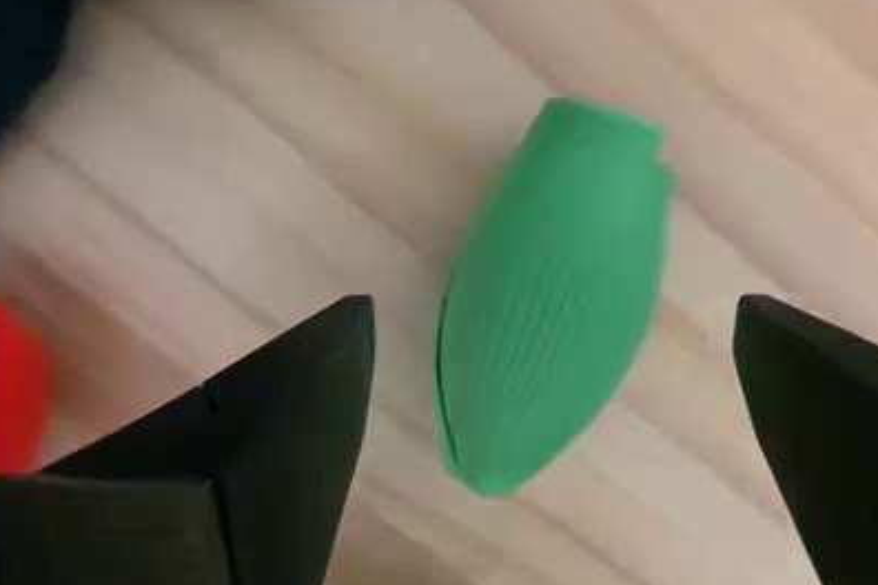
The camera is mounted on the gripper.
How wide does the long green toy located at column 550, row 324 measure? Answer in cm.
approximately 4.4 cm
how long is the long green toy located at column 550, row 324 actually, not in the image
Answer in cm.
approximately 8.4 cm
What depth does the camera see the long green toy located at column 550, row 324 at? Answer in cm.
approximately 14.3 cm
